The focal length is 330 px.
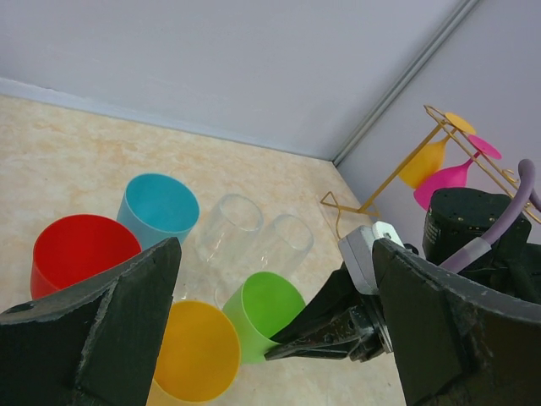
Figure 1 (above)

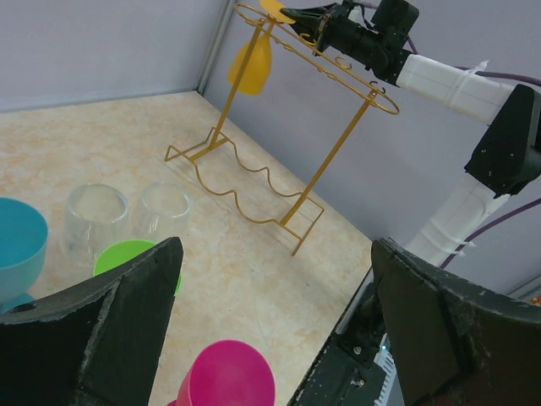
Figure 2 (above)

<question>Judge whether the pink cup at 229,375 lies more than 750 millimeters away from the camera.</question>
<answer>no</answer>
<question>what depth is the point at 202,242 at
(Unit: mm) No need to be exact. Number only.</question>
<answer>604</answer>
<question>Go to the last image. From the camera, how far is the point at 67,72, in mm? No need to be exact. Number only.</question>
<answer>684</answer>
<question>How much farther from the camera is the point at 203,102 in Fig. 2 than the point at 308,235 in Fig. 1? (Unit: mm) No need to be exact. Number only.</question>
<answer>536</answer>
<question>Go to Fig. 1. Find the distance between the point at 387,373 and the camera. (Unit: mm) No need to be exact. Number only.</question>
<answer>579</answer>
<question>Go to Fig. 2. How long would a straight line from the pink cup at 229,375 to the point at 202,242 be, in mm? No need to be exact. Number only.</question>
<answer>294</answer>
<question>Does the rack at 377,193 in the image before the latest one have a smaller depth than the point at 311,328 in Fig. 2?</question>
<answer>no</answer>
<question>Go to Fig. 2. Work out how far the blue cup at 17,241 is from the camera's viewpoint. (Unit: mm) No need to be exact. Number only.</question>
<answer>339</answer>
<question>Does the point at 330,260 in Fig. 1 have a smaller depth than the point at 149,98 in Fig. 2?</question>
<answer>yes</answer>
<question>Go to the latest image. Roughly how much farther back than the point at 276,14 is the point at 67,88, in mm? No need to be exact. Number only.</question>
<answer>111</answer>
